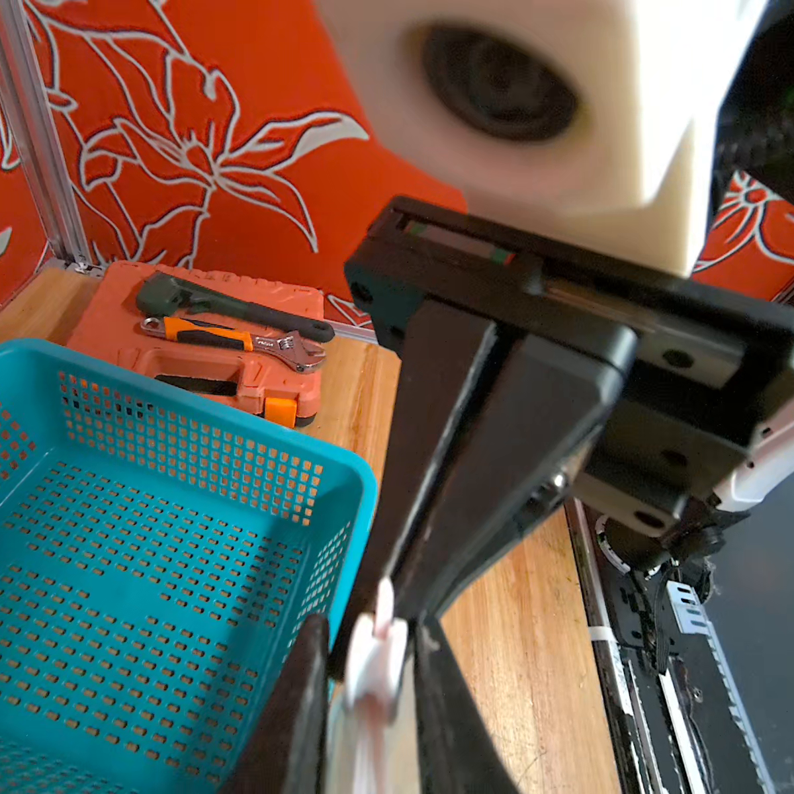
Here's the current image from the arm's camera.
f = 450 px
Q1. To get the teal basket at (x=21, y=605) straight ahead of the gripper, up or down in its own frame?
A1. Down.

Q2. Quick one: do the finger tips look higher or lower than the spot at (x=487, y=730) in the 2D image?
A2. Higher.

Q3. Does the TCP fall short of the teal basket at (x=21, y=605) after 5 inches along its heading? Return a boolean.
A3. True

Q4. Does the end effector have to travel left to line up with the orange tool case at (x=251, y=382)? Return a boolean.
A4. True

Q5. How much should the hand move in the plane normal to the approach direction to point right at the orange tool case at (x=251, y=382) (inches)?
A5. 5.1 inches to the left and 5.0 inches down.

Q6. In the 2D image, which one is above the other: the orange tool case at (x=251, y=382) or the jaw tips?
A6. The orange tool case at (x=251, y=382).

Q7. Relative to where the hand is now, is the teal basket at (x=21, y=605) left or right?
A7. Left.

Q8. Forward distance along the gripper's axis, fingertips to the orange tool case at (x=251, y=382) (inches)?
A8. 14.6 inches.

